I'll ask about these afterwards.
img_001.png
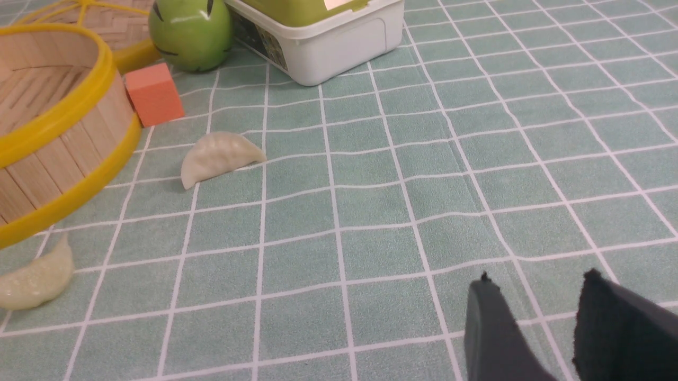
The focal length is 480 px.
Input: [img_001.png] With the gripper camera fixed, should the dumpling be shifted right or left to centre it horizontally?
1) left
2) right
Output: 2) right
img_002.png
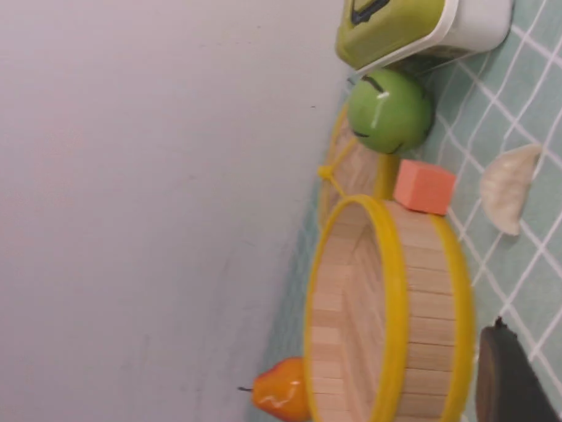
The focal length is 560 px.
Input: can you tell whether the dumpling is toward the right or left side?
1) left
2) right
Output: 2) right
